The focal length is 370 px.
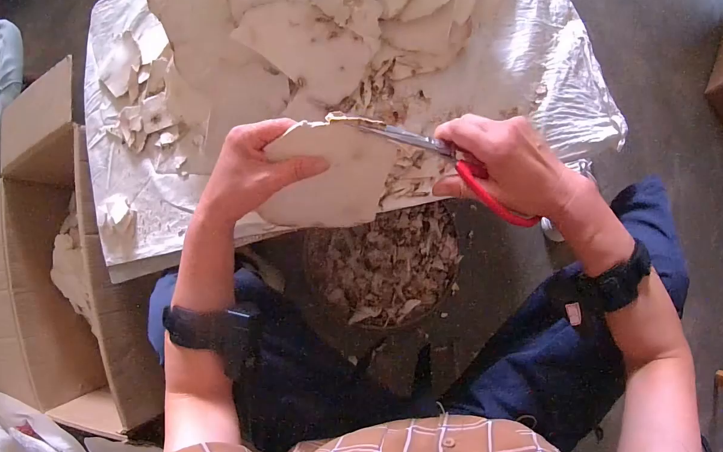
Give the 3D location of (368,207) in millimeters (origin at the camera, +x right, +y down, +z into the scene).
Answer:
(6, -18, 359)

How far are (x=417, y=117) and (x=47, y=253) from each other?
94.5 cm

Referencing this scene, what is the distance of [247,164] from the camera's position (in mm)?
284

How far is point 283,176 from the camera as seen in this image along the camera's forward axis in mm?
295

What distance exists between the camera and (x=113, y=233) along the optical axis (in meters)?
0.510

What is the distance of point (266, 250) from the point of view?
2.413 ft

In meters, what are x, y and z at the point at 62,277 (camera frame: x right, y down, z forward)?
(-0.776, 0.131, 0.728)

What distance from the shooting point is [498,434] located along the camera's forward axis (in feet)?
0.849

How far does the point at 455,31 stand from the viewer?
40.3cm

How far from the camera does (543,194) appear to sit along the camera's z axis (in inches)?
10.68

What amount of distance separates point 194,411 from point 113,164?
1.493ft

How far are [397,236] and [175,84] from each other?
1.518ft

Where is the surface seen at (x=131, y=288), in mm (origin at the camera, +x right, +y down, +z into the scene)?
(-404, 110, 558)

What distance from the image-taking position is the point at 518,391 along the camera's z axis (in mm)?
389

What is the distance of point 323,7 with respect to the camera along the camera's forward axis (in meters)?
0.362
